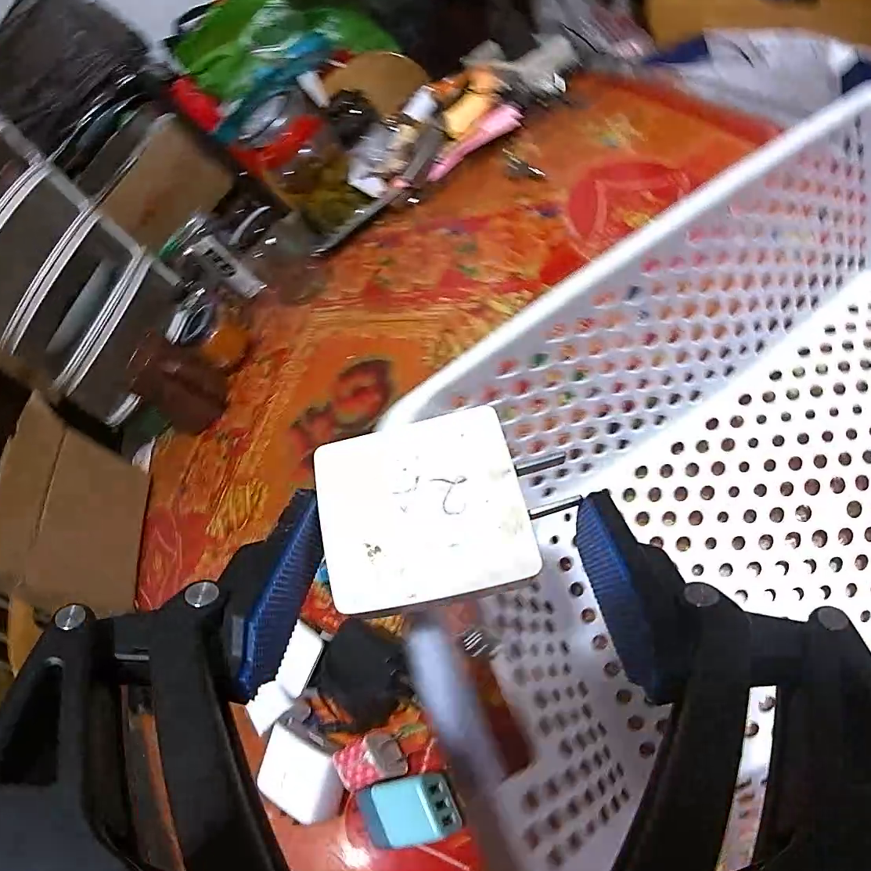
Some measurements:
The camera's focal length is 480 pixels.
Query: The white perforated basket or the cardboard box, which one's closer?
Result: The white perforated basket.
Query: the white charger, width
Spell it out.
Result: Fifty-three millimetres.
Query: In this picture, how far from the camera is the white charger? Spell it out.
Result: One hundred nineteen millimetres.
